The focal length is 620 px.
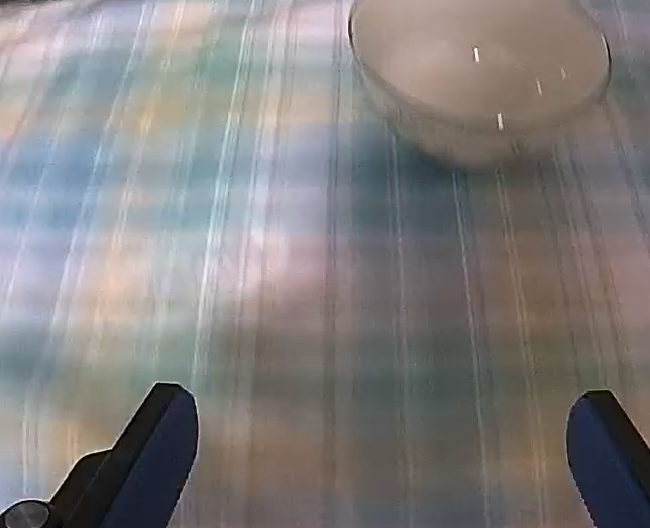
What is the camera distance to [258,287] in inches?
10.98

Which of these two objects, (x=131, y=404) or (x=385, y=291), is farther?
(x=385, y=291)

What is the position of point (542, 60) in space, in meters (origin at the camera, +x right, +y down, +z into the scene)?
(0.111, -0.104, 0.292)

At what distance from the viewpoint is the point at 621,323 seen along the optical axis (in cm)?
26.4

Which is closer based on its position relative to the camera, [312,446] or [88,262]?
[312,446]

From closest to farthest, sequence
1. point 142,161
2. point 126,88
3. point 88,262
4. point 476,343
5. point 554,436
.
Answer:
point 554,436 → point 476,343 → point 88,262 → point 142,161 → point 126,88

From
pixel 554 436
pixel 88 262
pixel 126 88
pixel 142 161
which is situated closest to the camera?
pixel 554 436

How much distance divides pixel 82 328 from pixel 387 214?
154 mm

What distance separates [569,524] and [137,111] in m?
0.303

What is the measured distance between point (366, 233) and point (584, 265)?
106mm

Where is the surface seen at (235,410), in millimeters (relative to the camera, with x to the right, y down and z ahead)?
(-37, 60, 250)

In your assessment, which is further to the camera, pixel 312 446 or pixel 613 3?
pixel 613 3

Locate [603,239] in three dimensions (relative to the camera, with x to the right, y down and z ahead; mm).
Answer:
(138, -11, 286)

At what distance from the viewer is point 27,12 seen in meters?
0.389

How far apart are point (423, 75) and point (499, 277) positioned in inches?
4.36

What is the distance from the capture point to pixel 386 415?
24.8 centimetres

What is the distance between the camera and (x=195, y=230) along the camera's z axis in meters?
0.295

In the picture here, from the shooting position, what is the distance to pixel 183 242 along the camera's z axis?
29.2 cm

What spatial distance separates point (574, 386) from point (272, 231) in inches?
6.13

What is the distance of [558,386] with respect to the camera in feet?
0.822

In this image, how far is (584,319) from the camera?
266 millimetres

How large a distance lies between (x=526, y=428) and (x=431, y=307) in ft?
0.223

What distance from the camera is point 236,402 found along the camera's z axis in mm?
252
